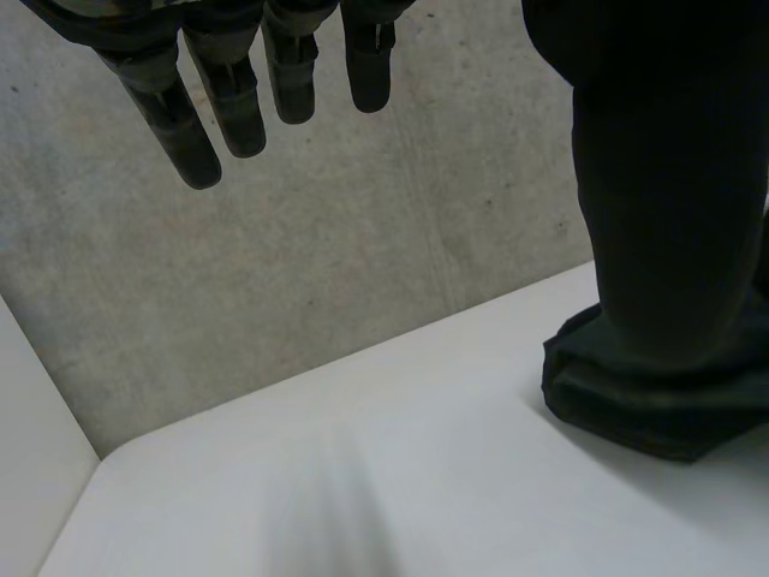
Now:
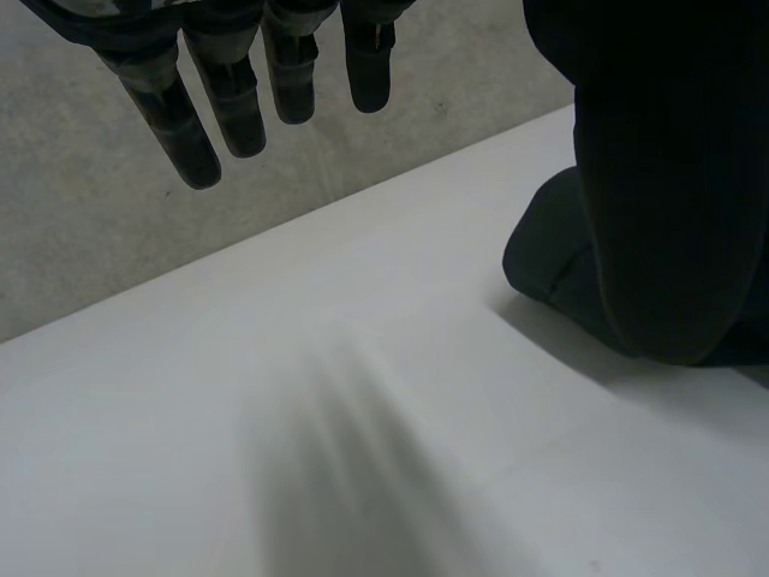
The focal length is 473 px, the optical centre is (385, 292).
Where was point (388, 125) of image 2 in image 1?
[510, 244]
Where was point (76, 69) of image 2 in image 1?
[252, 200]
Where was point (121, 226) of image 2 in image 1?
[267, 331]
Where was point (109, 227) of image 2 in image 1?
[258, 331]
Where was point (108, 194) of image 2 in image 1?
[261, 302]
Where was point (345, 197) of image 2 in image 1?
[466, 309]
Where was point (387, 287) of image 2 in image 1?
[535, 420]
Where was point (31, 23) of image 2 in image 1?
[226, 167]
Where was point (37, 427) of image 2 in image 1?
[208, 530]
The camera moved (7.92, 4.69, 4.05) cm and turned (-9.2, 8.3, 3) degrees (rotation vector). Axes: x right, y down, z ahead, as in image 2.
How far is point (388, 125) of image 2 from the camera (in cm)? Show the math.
In image 1: (510, 244)
Lens distortion: small
Corrected for the turn = (510, 244) rotated by (9.2, -8.3, -3) degrees = (437, 163)
Disparity in x = 437 − 388 = 49 px
Pixels from centre = 437 − 385 = 52 px
Depth = (focal length × move right − pixels from centre × move ahead) ÷ disparity = (473 × 7.92 − 52 × 4.05) ÷ 49 = (3746.16 − 210.6) ÷ 49 = 3535.56 ÷ 49 = 72.2 cm
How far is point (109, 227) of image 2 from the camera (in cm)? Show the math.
In image 1: (258, 331)
Lens distortion: small
Corrected for the turn = (258, 331) rotated by (9.2, -8.3, -3) degrees = (182, 264)
Disparity in x = 182 − 109 = 73 px
Pixels from centre = 182 − 385 = -203 px
Depth = (focal length × move right − pixels from centre × move ahead) ÷ disparity = (473 × 7.92 − (-203) × 4.05) ÷ 73 = (3746.16 − (-822.15)) ÷ 73 = 4568.31 ÷ 73 = 62.6 cm
